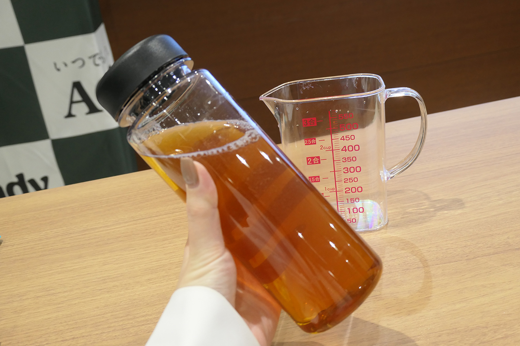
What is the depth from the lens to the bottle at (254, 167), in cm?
32.5
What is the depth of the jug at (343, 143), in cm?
49.5
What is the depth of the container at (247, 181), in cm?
32.5
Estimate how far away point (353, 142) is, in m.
0.46
